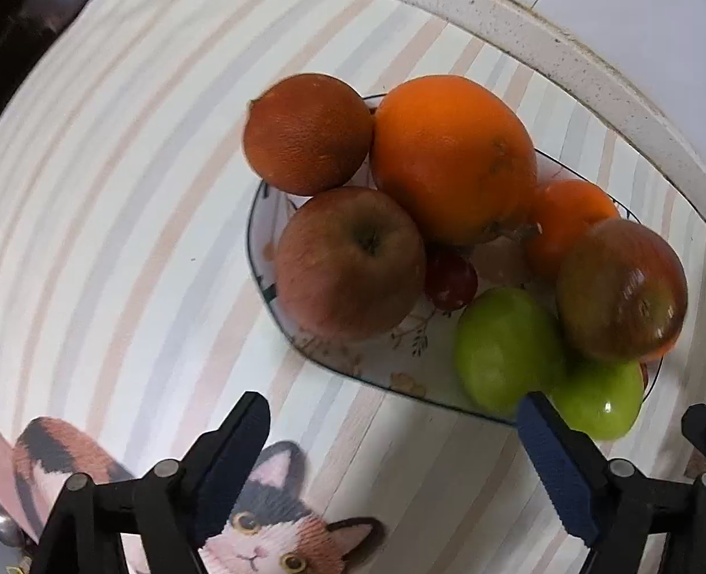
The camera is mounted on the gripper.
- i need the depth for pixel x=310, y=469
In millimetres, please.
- 175 mm.
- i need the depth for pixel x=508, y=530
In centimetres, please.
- 17.6 cm.
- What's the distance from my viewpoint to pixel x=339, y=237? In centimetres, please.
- 12.2 cm.
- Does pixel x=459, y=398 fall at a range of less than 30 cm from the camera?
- Yes.
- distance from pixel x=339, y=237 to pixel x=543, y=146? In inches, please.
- 7.4 in.
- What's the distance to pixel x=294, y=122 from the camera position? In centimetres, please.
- 12.3 cm.
